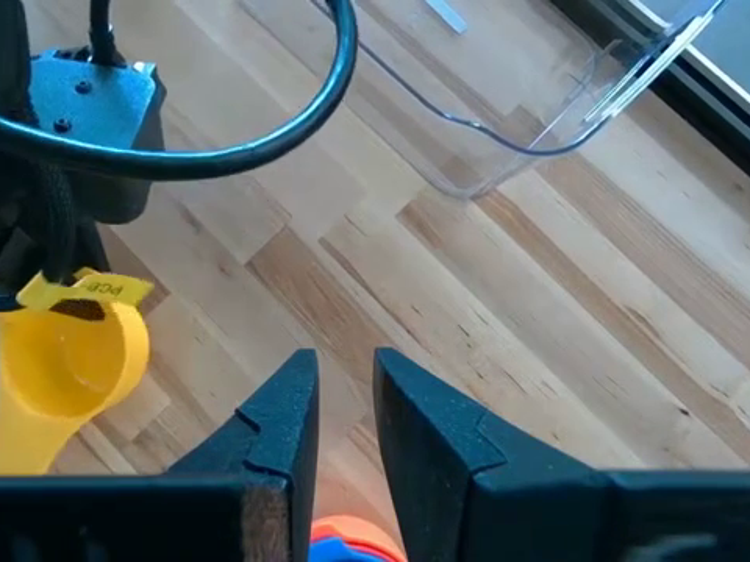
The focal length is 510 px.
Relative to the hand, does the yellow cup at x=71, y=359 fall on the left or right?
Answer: left
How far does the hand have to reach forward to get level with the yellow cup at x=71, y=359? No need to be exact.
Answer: 6 in
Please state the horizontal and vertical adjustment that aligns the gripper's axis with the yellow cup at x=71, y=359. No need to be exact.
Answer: left by 6 in and down by 4 in
